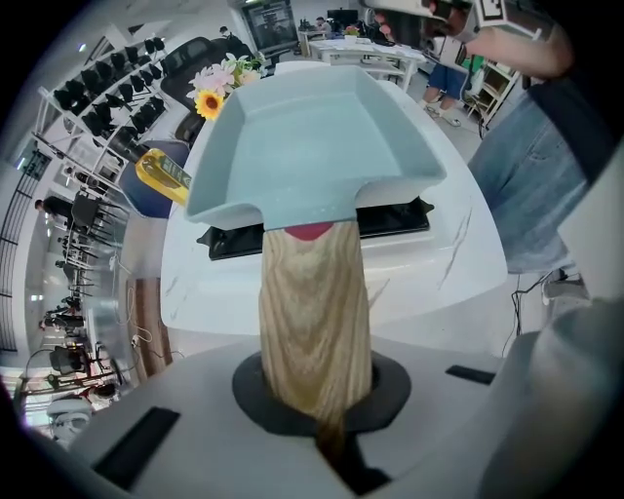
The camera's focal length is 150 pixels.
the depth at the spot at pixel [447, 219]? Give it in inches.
About 7.7 inches

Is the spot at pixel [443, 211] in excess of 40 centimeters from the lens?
Nope

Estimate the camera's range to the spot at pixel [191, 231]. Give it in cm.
About 25.2 centimeters

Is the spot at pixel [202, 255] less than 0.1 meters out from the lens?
Nope

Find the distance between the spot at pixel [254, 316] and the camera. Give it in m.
About 0.200 meters

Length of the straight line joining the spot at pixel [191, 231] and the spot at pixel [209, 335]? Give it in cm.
About 20.7 centimeters

